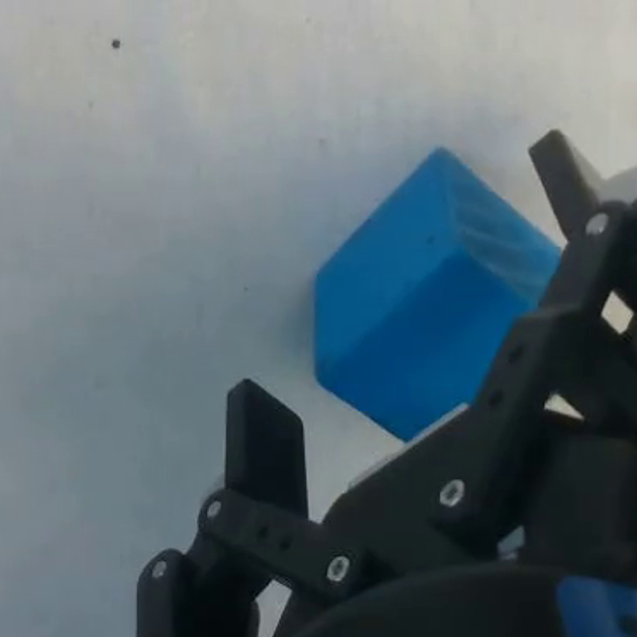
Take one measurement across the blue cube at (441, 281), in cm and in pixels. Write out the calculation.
Real size: about 6.8 cm
Edge pixels: (341, 396), (508, 206)
Size in pixels = sqrt((508 - 341)^2 + (396 - 206)^2) = 253 px
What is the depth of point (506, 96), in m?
0.26
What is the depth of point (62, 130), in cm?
27.1
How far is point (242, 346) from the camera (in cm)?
31.3
